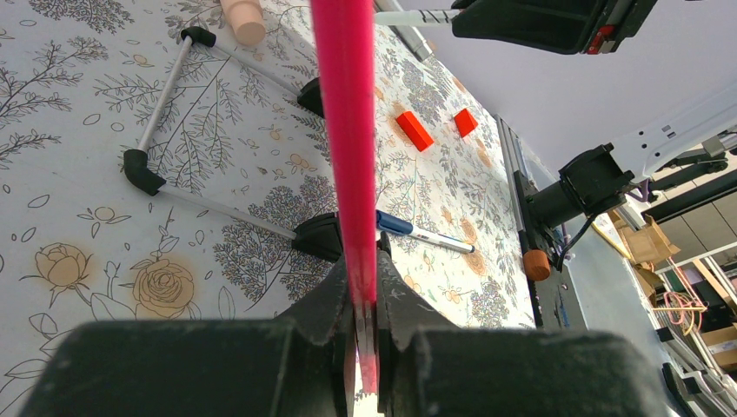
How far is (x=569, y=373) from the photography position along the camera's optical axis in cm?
3.1

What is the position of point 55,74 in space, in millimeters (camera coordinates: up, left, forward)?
(71, 162, 190)

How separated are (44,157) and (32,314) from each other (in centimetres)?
7.2

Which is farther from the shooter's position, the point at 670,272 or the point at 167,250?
the point at 670,272

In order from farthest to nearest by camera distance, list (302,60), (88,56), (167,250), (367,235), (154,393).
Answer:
1. (302,60)
2. (88,56)
3. (167,250)
4. (367,235)
5. (154,393)

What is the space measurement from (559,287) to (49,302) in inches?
21.89

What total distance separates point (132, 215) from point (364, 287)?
0.15m

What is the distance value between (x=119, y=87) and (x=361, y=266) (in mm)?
210

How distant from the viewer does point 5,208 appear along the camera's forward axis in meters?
0.15

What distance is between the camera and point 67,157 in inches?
6.83

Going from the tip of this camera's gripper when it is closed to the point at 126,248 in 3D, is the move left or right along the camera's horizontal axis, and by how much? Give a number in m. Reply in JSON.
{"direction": "left", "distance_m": 0.111}

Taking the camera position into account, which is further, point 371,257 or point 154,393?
point 371,257

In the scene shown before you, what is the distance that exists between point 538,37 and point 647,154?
1.187 feet

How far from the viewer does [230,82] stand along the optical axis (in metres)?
0.28

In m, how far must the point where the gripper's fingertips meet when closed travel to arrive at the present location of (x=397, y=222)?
0.17

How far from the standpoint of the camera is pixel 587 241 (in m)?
0.80

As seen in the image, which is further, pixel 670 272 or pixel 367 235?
pixel 670 272

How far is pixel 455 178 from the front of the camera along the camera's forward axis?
484mm

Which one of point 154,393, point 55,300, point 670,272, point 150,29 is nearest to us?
point 154,393

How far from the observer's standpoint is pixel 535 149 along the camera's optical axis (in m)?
0.89

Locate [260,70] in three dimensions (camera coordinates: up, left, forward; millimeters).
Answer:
(118, 92, 310)

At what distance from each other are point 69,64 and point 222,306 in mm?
154

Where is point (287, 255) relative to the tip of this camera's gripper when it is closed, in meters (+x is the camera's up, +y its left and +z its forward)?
(-0.008, 0.050, 0.084)

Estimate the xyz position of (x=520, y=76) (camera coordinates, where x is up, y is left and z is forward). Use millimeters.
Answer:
(286, -315, 781)

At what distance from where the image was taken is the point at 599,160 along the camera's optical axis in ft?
1.72

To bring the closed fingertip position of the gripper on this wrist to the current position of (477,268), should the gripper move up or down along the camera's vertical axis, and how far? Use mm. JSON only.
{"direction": "down", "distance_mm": 41}

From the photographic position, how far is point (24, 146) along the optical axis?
0.16m
